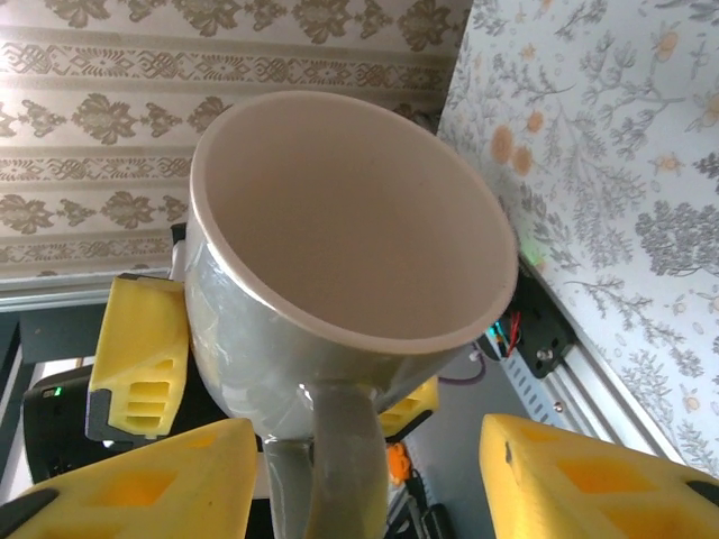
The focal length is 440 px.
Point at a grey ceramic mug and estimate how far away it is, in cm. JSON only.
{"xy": [351, 252], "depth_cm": 14.1}
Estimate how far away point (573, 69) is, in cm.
36.4
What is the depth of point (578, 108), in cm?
36.4
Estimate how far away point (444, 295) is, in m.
0.127
